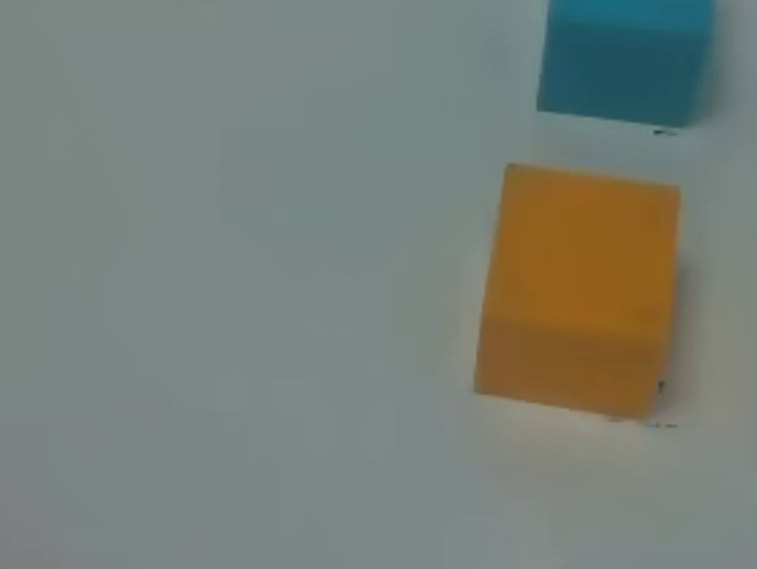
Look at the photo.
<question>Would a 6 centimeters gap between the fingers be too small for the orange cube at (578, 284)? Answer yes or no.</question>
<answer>No.</answer>
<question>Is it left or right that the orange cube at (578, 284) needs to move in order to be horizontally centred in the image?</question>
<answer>Left.</answer>
